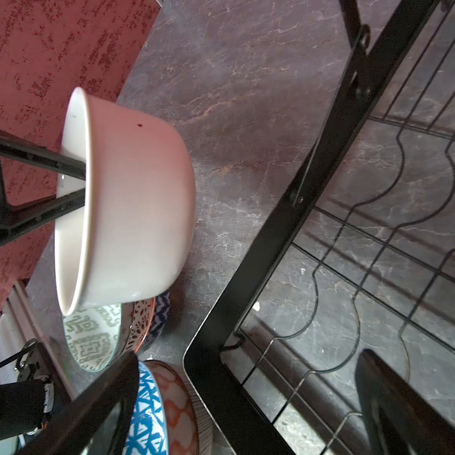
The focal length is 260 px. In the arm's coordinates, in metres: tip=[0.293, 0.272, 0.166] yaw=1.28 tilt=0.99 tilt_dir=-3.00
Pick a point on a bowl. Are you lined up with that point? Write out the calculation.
Bowl: pixel (123, 240)
Going straight down, the gripper lands at: (339, 348)
Error right in the image ≈ -0.035 m
Error up in the image ≈ 0.043 m
Image right, in the arm's axes = (cos(yaw), sin(yaw)) = (cos(1.28), sin(1.28)) = (0.287, 0.958)
Image up, in the arm's axes = (-sin(yaw), cos(yaw)) = (-0.958, 0.287)
Move = error right × image right + error up × image up = -0.035 × (0.287, 0.958) + 0.043 × (-0.958, 0.287) = (-0.051, -0.021) m
Target = tip + move = (0.293, 0.272) + (-0.051, -0.021) = (0.242, 0.251) m
Length of the move = √((-0.051)² + (-0.021)²) = 0.055 m
Lined up (within 0.02 m)? 0.055 ≥ 0.02, so no
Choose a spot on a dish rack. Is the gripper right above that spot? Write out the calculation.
Dish rack: pixel (423, 270)
Going straight down, the gripper lands at: (339, 348)
Error right in the image ≈ 0.070 m
Error up in the image ≈ 0.051 m
Image right, in the arm's axes = (cos(yaw), sin(yaw)) = (cos(1.28), sin(1.28)) = (0.287, 0.958)
Image up, in the arm's axes = (-sin(yaw), cos(yaw)) = (-0.958, 0.287)
Move = error right × image right + error up × image up = 0.070 × (0.287, 0.958) + 0.051 × (-0.958, 0.287) = (-0.029, 0.082) m
Target = tip + move = (0.293, 0.272) + (-0.029, 0.082) = (0.264, 0.354) m
Length of the move = √((-0.029)² + 0.082²) = 0.087 m
Lined up (within 0.02 m)? 0.087 ≥ 0.02, so no
